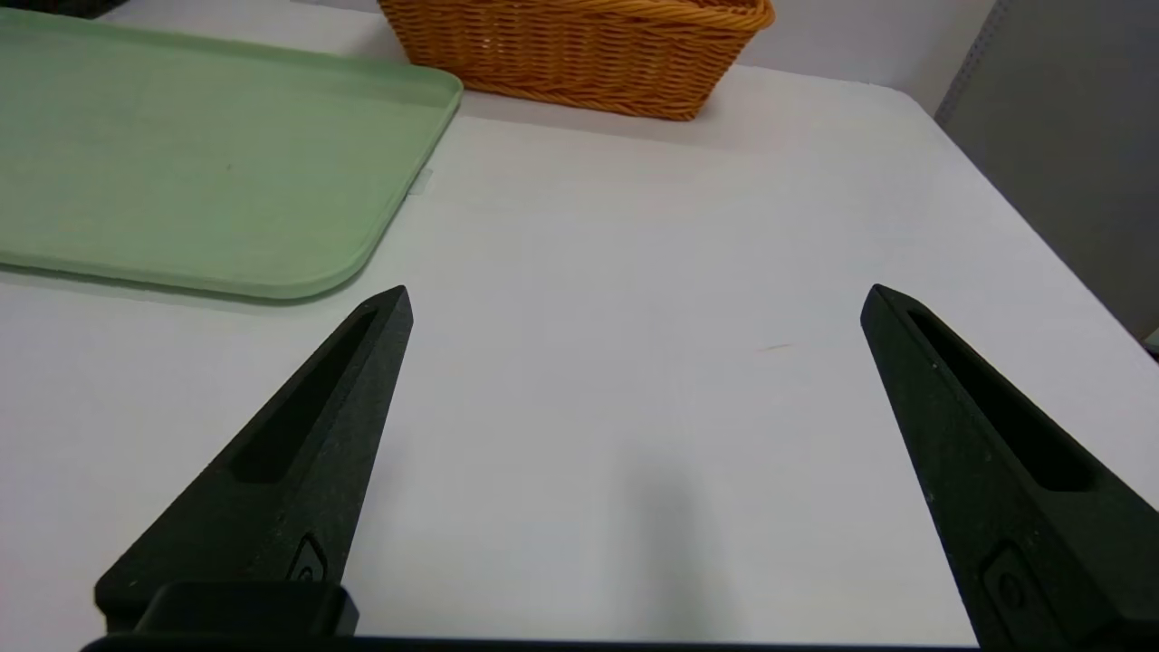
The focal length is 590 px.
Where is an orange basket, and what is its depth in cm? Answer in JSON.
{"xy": [629, 57], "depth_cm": 40.5}
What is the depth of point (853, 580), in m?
0.19
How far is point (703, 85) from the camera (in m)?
0.42
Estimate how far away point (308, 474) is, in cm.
7.3
